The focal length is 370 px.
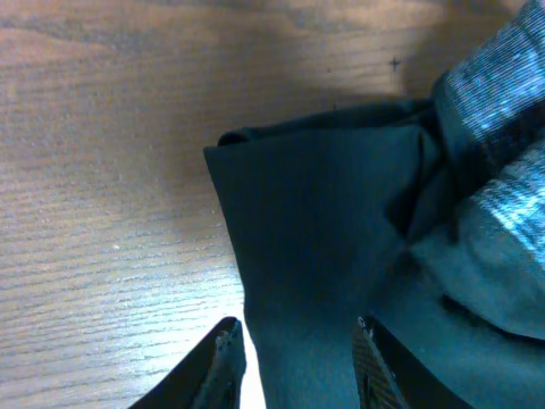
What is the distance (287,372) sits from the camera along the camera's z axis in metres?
0.129

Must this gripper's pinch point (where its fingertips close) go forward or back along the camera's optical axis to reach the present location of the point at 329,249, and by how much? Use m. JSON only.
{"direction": "forward", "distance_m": 0.036}

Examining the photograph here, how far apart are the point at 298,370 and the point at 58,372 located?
10.6 cm

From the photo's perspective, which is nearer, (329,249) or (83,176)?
(329,249)

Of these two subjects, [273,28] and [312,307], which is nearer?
[312,307]

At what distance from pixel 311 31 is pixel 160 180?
0.097 meters

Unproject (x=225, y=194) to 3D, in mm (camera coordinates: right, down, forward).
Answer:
(-17, -4, 136)

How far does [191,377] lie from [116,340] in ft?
0.387

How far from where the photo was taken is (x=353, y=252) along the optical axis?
0.130 metres

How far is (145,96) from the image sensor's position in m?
0.164

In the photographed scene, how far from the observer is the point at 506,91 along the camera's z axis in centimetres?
11.7

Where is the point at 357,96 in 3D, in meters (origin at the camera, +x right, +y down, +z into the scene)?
(0.040, -0.052, 0.173)

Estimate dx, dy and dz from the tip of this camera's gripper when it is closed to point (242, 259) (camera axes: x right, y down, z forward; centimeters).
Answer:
(-1.7, -1.4, 3.8)

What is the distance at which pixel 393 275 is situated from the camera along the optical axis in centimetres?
12.9

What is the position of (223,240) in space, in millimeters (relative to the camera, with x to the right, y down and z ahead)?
(-22, 16, 168)

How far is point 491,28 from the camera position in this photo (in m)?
0.180

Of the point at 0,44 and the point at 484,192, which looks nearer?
the point at 484,192

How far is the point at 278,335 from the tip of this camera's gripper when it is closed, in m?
0.036

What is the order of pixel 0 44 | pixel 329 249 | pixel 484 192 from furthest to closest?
pixel 0 44, pixel 329 249, pixel 484 192

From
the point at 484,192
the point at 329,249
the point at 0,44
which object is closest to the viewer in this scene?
the point at 484,192

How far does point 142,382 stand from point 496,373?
145mm

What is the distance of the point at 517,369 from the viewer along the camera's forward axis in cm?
12.6

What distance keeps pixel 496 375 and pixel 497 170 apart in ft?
0.243

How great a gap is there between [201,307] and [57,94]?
0.359 ft

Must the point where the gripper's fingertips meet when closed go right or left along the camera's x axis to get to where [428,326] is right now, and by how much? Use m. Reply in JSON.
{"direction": "right", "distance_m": 0.049}

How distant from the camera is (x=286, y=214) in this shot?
0.133 m

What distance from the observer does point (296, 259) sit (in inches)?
5.17
